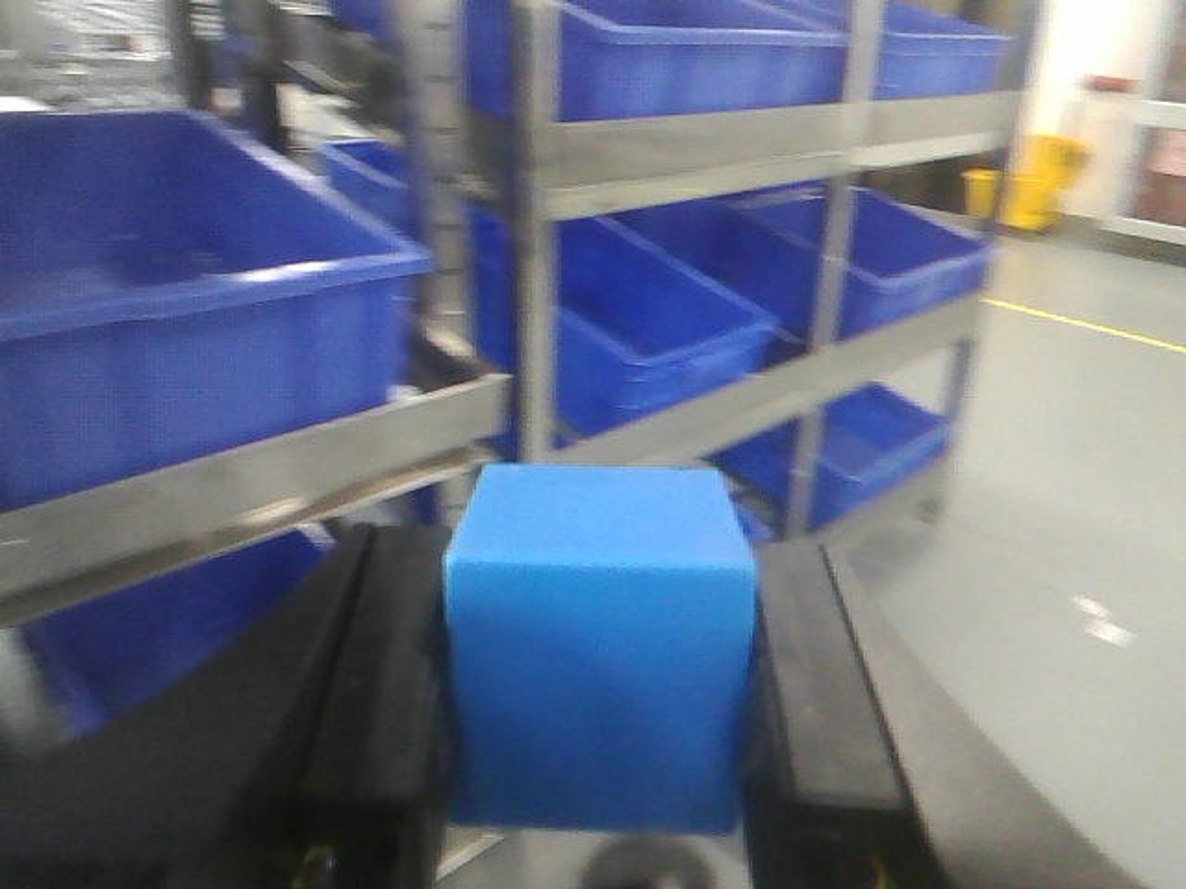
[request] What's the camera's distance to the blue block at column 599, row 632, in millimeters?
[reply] The depth is 94 mm.
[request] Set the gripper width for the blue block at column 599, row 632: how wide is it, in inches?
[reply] About 1.2 in, judging by the image.
